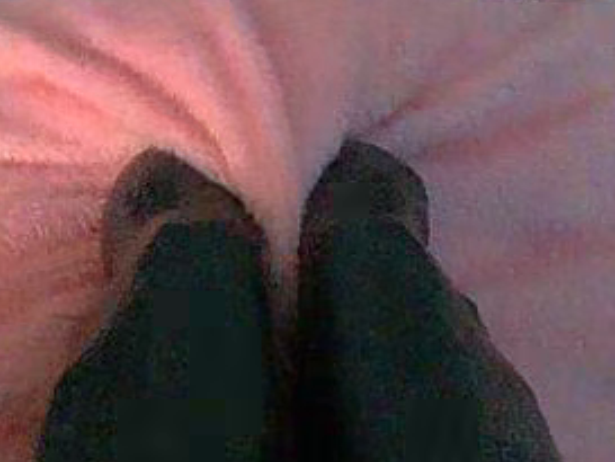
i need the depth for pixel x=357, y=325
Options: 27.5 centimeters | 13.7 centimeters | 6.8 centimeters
6.8 centimeters
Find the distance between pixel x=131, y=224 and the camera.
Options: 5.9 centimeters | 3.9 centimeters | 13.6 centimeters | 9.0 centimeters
9.0 centimeters
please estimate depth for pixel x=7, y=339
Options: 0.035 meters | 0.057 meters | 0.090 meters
0.090 meters
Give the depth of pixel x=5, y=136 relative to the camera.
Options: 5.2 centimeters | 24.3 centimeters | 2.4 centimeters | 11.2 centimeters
11.2 centimeters
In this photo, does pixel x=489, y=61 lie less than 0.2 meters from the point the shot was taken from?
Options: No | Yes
Yes
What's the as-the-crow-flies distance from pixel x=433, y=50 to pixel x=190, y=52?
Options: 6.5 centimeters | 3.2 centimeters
3.2 centimeters
